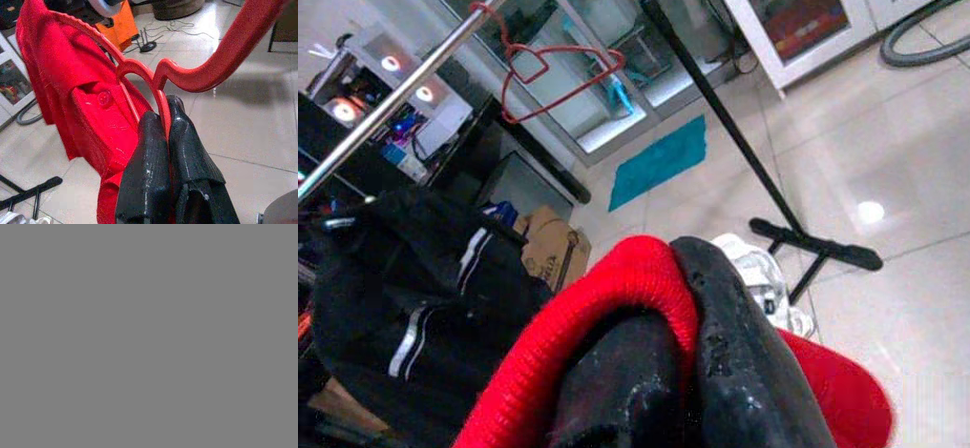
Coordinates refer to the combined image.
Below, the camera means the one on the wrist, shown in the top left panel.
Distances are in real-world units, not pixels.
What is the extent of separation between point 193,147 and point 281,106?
3.923 ft

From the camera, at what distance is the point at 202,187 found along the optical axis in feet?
0.186

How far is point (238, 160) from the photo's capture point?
0.897m

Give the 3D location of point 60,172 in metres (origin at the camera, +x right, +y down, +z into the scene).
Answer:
(-0.491, 0.332, 1.043)

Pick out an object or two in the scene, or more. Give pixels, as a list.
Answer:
- red plastic hanger (210, 75)

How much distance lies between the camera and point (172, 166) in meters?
0.066

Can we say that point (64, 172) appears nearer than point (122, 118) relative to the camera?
No

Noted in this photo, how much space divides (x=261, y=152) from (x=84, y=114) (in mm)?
971

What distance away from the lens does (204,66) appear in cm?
6.0

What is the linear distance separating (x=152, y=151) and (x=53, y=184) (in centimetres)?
111.0

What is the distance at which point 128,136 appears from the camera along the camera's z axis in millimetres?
134

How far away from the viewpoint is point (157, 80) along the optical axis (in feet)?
0.285

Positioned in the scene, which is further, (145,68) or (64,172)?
(64,172)

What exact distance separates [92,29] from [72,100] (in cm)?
5.9

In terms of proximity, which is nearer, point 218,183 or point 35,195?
point 218,183

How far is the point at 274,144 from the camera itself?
90.9 cm

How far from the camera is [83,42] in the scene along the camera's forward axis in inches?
6.46

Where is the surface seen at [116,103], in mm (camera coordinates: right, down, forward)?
(-26, -7, 146)
